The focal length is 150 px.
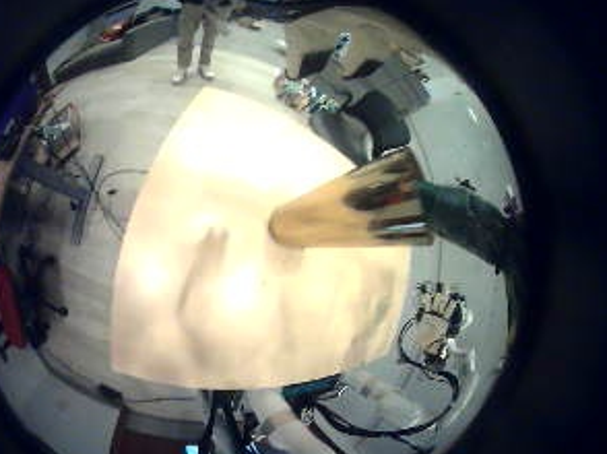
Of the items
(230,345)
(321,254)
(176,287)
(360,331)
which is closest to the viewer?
(176,287)

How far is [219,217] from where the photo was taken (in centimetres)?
26.9

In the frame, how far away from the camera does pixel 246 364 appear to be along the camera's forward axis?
0.824 ft

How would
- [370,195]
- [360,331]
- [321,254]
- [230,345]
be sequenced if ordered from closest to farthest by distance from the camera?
1. [370,195]
2. [230,345]
3. [321,254]
4. [360,331]

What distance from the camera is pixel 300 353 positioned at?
345 millimetres

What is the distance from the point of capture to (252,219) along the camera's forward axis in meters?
0.31

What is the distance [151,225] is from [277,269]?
0.27 meters

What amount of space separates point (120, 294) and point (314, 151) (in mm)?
600

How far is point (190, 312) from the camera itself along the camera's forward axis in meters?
0.20

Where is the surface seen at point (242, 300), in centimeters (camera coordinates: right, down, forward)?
(-11.6, 14.9, 27.1)

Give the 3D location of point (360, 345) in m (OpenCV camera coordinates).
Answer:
(0.269, 0.448, 0.526)

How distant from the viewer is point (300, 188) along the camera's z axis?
0.41 metres

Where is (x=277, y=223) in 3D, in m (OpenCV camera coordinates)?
(-0.049, -0.007, 0.303)

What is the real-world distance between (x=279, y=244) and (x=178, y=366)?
13.96 inches

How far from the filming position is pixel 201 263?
0.763 feet

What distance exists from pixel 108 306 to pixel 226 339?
105.5 centimetres

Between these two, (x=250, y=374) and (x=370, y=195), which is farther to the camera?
(x=250, y=374)

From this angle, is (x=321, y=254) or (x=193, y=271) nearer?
(x=193, y=271)

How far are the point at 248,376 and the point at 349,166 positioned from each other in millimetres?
721

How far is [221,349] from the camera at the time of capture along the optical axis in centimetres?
22.4

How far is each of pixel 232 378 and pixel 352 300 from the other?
42.1 cm

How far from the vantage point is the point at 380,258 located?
0.63 meters

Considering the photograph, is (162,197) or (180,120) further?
(180,120)
